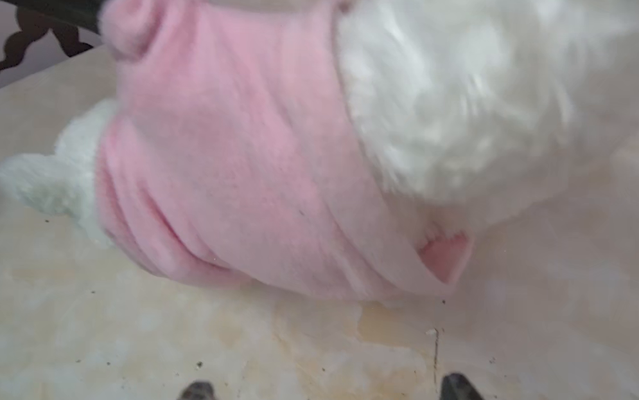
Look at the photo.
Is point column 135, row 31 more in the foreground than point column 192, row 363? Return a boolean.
True
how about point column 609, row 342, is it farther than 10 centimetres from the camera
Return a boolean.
True
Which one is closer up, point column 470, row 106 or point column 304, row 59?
Point column 470, row 106.
